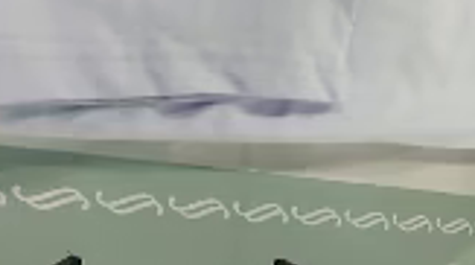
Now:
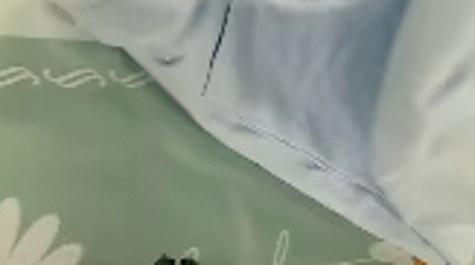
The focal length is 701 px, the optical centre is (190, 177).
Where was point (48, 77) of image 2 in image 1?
[170, 203]
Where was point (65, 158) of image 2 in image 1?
out of view
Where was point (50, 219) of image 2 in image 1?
out of view
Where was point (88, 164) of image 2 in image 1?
out of view
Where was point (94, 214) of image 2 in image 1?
out of view
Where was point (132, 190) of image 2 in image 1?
out of view
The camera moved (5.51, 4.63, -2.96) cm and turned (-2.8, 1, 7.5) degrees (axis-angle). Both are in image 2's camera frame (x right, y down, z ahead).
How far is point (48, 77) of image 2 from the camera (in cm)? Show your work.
Match in image 1: (170, 203)
Lens distortion: small
With the camera's turn undone = (170, 203) rotated by (2.8, -1, -7.5) degrees = (159, 172)
Disparity in x = 159 - 48 = 111 px
Pixels from centre = 159 - 190 = -31 px
Depth = (focal length × move right - pixels from centre × move ahead) / disparity = (701 × 5.51 - (-31) × (-2.96)) / 111 = (3862.51 - 91.76) / 111 = 3770.75 / 111 = 34.0 cm
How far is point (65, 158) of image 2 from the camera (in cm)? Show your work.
Match in image 1: out of view, so can't triangulate
Estimated depth ≈ 34.2 cm
